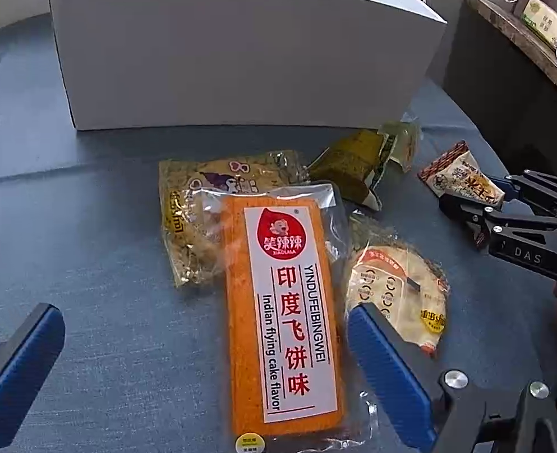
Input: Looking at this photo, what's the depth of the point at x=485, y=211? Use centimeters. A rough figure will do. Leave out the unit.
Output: 23
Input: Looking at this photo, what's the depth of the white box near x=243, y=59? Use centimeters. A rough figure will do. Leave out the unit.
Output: 21
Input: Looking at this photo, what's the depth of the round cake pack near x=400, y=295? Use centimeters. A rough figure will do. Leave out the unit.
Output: 19
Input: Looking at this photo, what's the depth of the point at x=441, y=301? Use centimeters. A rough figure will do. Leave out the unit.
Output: 20
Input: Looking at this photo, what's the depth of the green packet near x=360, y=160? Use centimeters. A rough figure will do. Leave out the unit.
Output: 23
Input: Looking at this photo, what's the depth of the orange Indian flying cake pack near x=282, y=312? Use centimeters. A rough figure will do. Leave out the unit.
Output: 16
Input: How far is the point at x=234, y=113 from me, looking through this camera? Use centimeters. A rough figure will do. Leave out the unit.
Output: 25
